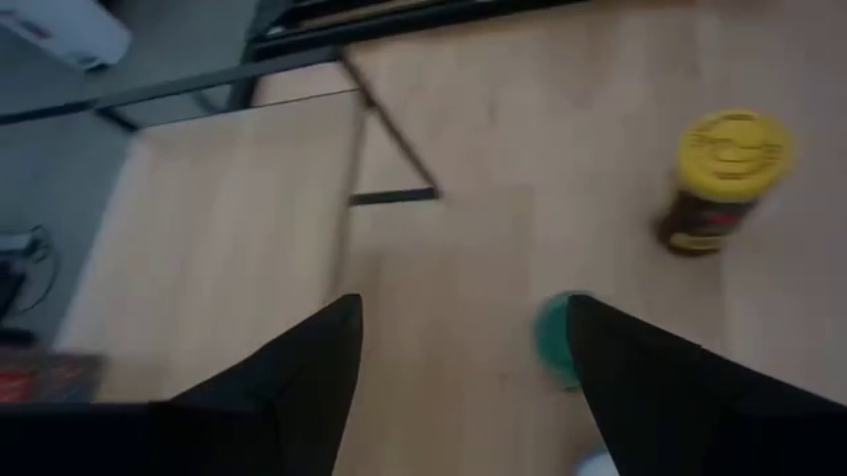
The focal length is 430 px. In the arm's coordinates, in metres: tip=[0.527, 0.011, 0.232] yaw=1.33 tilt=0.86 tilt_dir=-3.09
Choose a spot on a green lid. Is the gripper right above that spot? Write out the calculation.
Green lid: at (556, 340)
Going straight down, the gripper lands at: (543, 403)
Offset right in the image ≈ 0.017 m
Offset up in the image ≈ 0.018 m
Image right, in the arm's axes = (cos(yaw), sin(yaw)) = (cos(1.33), sin(1.33)) = (0.238, 0.971)
Image up, in the arm's axes = (-sin(yaw), cos(yaw)) = (-0.971, 0.238)
Move = offset right × image right + offset up × image up = 0.017 × (0.238, 0.971) + 0.018 × (-0.971, 0.238) = (-0.013, 0.021) m
Target = tip + move = (0.527, 0.011) + (-0.013, 0.021) = (0.514, 0.032) m
Distance to move = √((-0.013)² + 0.021²) = 0.025 m
Lined up (within 0.02 m)? 0.025 ≥ 0.02, so no
